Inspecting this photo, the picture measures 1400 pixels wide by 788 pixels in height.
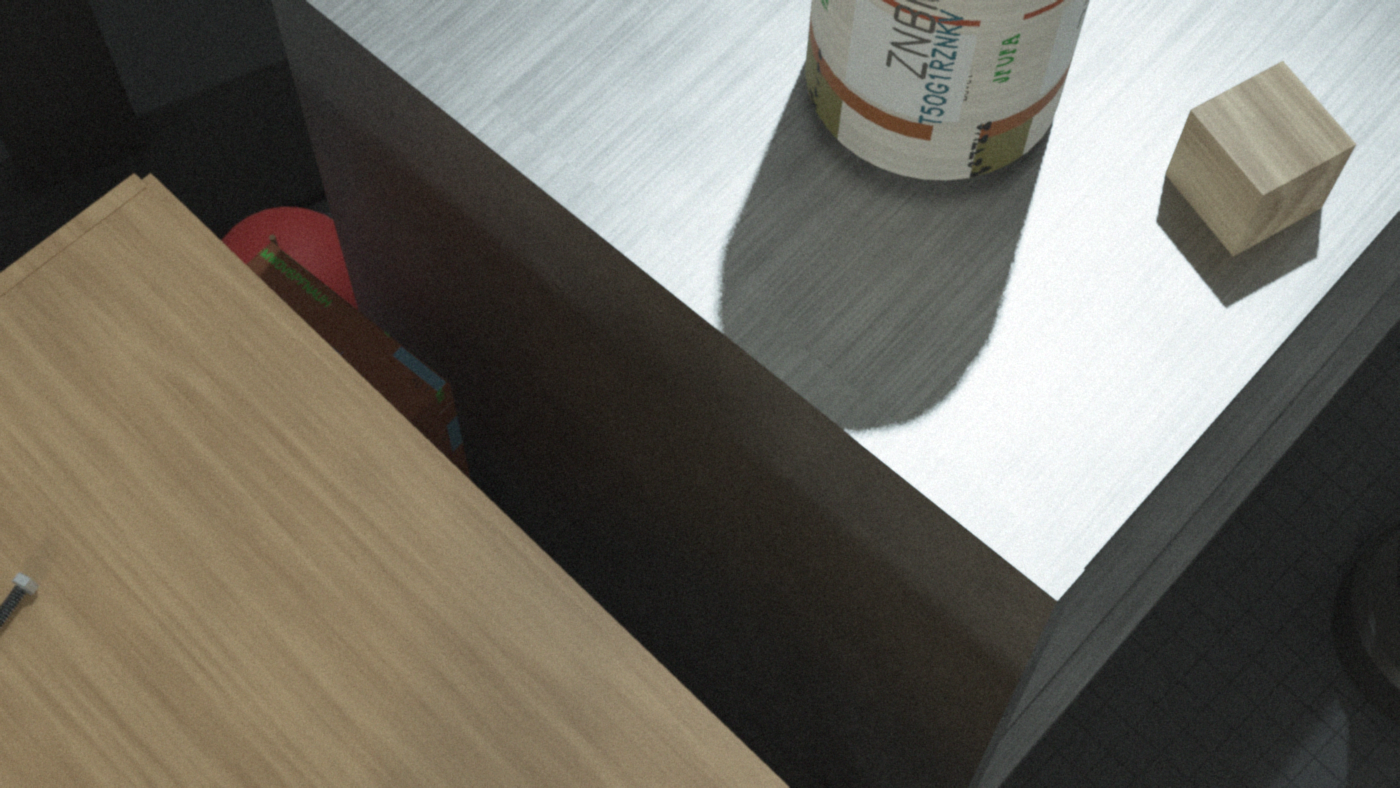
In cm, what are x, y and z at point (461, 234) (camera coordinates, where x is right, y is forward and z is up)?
(-7.5, 64.4, 5.0)

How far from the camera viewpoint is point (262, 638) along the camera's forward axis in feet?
1.738

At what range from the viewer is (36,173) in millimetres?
888

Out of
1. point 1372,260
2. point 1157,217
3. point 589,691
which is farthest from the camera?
point 1372,260

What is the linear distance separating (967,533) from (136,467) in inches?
8.79

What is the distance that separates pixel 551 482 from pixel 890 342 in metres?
0.247

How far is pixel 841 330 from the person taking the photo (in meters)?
0.551

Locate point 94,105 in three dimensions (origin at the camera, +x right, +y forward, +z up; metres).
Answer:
(-0.258, 0.869, 0.123)

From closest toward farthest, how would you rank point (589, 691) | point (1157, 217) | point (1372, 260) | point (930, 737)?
point (589, 691) < point (1157, 217) < point (930, 737) < point (1372, 260)

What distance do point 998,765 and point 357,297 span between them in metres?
0.305

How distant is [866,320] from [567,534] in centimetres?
27.8

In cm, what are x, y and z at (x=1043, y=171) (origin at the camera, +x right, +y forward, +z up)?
(9.7, 57.5, 6.3)

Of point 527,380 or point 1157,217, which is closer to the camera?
point 1157,217

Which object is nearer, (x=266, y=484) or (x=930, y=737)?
(x=266, y=484)

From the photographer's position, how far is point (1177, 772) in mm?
799

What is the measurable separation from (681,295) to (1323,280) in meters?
0.176

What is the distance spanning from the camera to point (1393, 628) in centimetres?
79.0

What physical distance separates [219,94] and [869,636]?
449 millimetres

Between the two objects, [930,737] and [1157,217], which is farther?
[930,737]

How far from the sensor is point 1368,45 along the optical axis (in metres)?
0.596

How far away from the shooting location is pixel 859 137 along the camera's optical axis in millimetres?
561

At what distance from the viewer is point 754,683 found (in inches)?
29.99

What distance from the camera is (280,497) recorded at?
548mm
